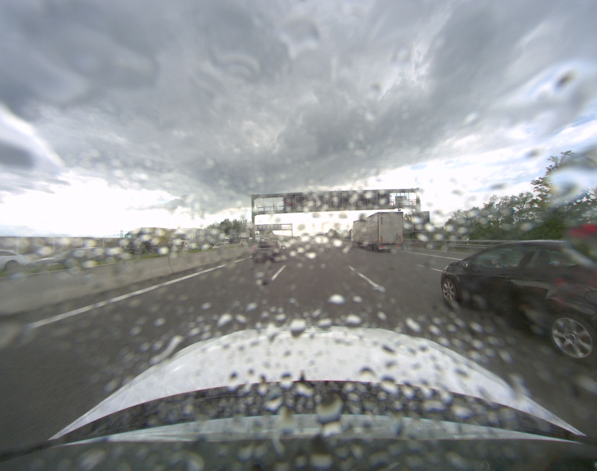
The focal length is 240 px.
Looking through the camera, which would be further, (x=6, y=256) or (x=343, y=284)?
(x=6, y=256)

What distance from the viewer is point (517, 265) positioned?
3.51m

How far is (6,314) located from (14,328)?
1.01 m

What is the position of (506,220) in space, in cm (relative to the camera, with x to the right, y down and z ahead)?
(3342, -236, 3677)

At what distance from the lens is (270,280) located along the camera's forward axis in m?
8.80

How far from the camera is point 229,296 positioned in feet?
21.1

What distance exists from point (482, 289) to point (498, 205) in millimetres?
44909

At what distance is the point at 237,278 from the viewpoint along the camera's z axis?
945 centimetres

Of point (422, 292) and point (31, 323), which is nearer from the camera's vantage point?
point (31, 323)

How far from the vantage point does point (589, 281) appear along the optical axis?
2.56 meters

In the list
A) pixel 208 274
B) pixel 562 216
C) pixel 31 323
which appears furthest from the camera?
pixel 562 216

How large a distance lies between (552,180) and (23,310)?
1720 inches

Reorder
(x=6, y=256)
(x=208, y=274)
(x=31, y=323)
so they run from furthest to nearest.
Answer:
(x=6, y=256), (x=208, y=274), (x=31, y=323)

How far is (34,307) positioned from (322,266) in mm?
10205

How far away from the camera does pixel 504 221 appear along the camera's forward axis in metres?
35.1

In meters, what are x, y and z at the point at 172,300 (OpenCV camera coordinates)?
(-3.19, 1.64, 6.23)

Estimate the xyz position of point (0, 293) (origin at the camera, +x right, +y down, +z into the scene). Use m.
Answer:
(-6.14, 1.19, 5.20)

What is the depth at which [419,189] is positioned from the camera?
35.3 m

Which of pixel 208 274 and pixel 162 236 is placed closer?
pixel 208 274

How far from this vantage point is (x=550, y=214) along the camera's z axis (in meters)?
27.6

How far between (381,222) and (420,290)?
53.3 ft

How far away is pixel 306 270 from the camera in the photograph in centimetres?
1114

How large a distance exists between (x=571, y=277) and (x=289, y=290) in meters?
5.60
